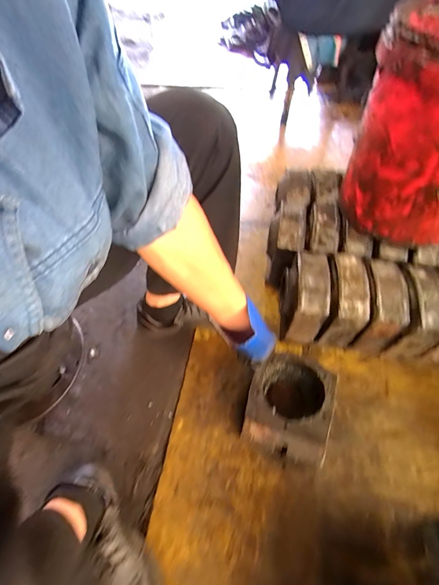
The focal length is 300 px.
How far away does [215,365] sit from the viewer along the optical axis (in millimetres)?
686

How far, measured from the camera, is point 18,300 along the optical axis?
7.86 inches

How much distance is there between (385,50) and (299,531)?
0.834 m

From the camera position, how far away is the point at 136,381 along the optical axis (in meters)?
0.670

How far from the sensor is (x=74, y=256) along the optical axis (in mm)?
232

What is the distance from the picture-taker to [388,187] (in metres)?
0.549

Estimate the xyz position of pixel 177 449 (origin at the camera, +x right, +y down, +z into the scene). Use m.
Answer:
(-0.084, 0.314, 0.593)

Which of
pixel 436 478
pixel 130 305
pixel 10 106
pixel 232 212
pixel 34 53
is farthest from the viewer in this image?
pixel 130 305

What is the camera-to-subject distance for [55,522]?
388 mm

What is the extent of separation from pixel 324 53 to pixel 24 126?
4.621 ft

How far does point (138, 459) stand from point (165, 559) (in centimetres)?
16.4

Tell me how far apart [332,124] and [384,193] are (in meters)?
0.937

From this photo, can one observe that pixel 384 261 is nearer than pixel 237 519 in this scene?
No

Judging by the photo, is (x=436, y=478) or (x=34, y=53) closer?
(x=34, y=53)

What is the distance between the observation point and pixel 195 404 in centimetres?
63.7

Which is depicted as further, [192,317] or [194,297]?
[192,317]

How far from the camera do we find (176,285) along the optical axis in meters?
0.431

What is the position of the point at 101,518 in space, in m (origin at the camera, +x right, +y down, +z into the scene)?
(-0.181, 0.348, 0.456)

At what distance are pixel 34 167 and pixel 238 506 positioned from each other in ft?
1.970

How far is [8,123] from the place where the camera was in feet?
0.520

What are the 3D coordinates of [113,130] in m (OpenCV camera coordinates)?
(-0.082, -0.125, 0.230)

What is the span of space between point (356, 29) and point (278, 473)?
4.768ft

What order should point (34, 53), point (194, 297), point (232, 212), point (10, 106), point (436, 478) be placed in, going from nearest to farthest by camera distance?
point (10, 106), point (34, 53), point (194, 297), point (232, 212), point (436, 478)
